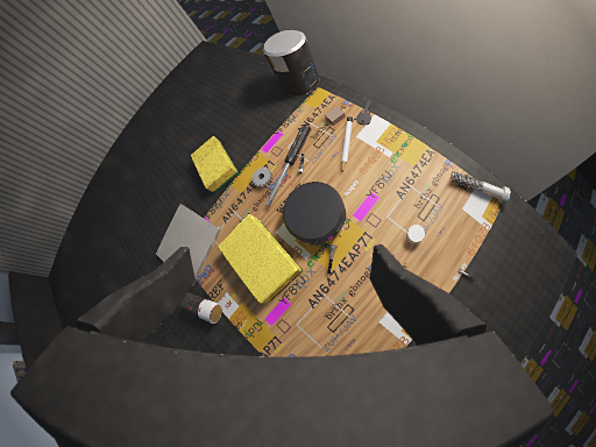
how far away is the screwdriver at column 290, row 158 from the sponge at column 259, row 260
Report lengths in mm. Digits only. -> 162
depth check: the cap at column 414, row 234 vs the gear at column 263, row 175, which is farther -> gear
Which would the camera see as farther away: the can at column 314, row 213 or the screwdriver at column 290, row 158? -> screwdriver
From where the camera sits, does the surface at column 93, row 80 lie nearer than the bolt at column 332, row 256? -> no
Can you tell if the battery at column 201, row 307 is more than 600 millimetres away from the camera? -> no
